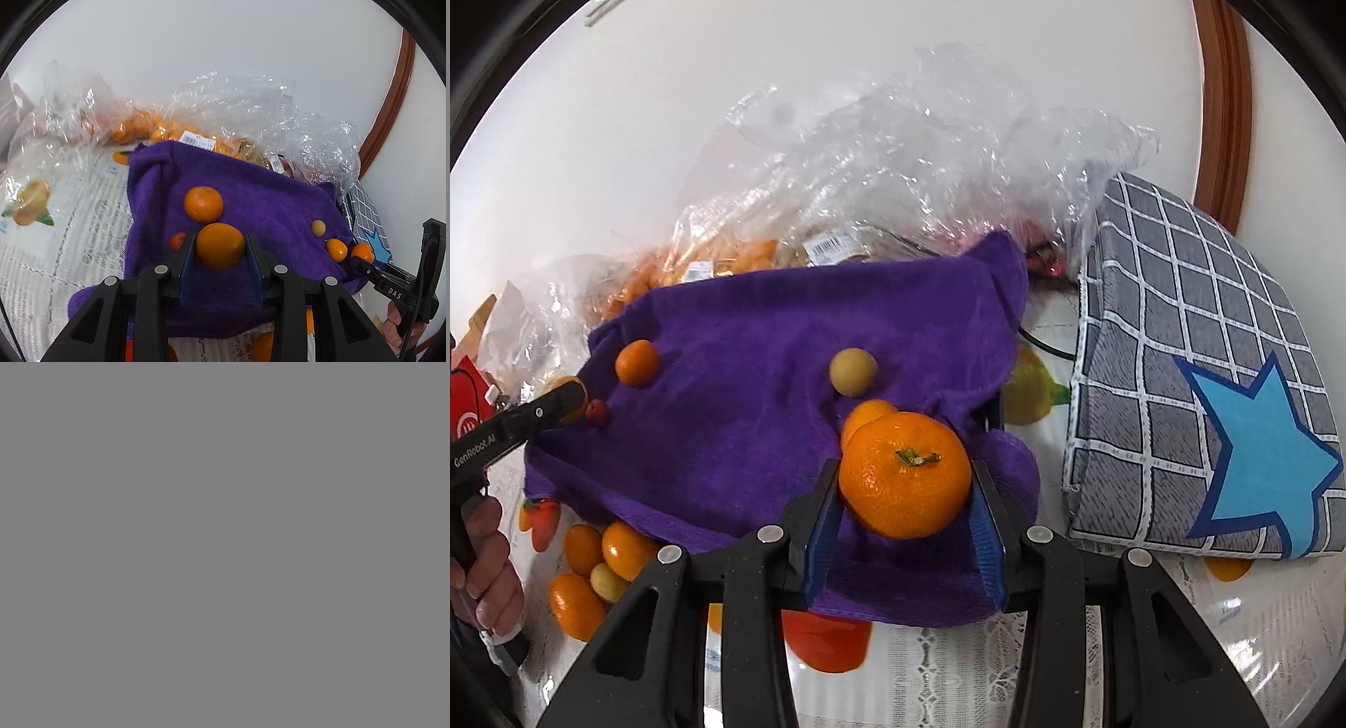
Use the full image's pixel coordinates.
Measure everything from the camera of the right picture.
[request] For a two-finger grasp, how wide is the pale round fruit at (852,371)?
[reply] 26 millimeters.
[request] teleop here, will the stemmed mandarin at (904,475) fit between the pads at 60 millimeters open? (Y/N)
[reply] Y.
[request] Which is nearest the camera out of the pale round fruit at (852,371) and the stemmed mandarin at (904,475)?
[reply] The stemmed mandarin.
